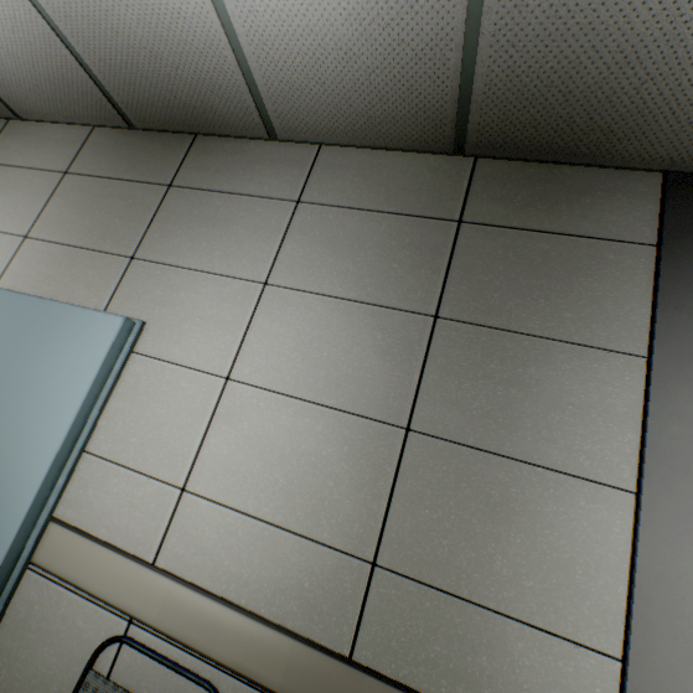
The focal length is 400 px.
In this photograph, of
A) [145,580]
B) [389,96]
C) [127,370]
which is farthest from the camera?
[127,370]

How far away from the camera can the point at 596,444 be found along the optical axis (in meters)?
1.43

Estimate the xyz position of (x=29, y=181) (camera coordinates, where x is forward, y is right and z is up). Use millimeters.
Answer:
(2477, -2058, 1067)

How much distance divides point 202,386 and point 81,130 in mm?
2127

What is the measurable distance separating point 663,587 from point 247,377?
1591mm

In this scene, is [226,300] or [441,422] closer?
[441,422]

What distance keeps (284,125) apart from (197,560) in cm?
208

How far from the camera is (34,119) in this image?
265 cm

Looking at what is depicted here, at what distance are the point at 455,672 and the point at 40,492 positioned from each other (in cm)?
159

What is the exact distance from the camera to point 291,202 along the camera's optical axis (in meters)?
2.04

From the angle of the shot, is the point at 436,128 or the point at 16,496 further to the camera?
the point at 436,128

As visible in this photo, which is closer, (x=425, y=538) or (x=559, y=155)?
(x=425, y=538)

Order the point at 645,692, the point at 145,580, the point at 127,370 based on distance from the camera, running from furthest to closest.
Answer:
the point at 127,370
the point at 145,580
the point at 645,692

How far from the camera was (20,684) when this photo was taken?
4.81 feet

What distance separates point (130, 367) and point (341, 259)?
1130mm

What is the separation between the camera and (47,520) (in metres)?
1.50

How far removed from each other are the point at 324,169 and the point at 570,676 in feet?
7.37

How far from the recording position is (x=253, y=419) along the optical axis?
1.67 metres

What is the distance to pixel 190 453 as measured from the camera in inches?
65.6

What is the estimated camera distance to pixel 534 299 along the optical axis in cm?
164

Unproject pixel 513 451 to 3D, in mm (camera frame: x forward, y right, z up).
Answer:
(1462, 601, -380)

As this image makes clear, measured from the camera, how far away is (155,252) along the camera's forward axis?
208 centimetres

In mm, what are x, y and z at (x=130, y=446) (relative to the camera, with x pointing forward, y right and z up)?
(1722, -954, -443)
